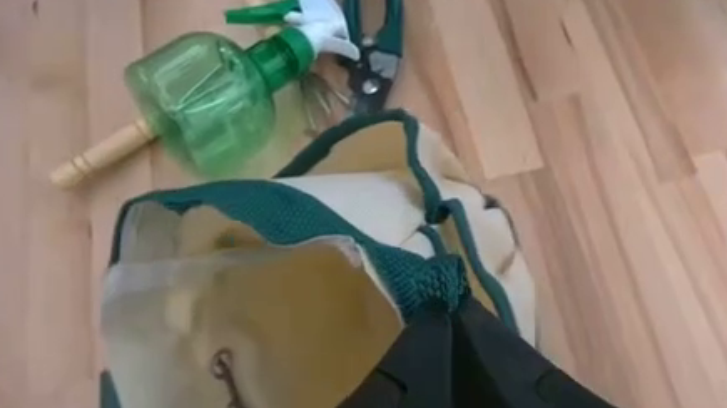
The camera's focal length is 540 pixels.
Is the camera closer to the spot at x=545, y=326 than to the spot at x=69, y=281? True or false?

true

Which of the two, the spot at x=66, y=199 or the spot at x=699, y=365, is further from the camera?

Looks like the spot at x=66, y=199.

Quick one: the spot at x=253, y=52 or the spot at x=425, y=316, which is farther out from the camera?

The spot at x=253, y=52 is further.

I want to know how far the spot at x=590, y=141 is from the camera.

The spot at x=590, y=141 sits about 369 millimetres away.

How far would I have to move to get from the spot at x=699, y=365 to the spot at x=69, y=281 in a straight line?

About 412 millimetres.

